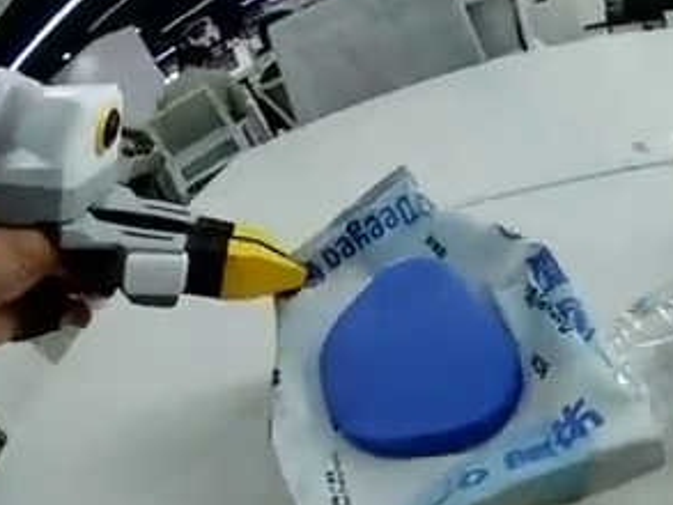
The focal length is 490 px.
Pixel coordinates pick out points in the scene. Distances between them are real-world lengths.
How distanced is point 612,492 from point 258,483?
0.185 metres

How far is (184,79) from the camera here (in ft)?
8.999

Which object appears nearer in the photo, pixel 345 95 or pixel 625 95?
pixel 625 95

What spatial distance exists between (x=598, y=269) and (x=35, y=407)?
62.4cm

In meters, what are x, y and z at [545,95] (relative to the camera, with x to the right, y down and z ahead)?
(0.273, -0.226, 0.598)

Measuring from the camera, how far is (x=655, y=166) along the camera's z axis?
1.114ft

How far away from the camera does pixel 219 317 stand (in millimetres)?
445

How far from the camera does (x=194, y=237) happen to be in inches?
9.73

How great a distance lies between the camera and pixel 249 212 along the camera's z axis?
26.88 inches

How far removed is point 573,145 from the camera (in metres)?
0.428

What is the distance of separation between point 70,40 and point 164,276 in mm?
6061

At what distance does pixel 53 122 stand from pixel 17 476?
1.343 feet

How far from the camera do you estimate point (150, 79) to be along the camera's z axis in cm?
487.9

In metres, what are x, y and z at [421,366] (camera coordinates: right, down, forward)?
(0.032, 0.043, 0.180)

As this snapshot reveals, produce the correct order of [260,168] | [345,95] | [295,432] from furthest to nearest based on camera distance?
[345,95]
[260,168]
[295,432]

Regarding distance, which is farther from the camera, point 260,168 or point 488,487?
point 260,168

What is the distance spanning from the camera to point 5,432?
5.019 ft

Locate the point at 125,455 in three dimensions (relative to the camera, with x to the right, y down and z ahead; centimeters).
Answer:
(-16.9, 14.9, 33.0)

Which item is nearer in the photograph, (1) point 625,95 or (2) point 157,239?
(2) point 157,239

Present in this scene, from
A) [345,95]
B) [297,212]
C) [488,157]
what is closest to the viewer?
[488,157]

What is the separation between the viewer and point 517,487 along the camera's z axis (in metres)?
0.119

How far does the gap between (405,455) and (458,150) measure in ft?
1.429

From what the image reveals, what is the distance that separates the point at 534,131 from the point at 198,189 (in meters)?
2.647
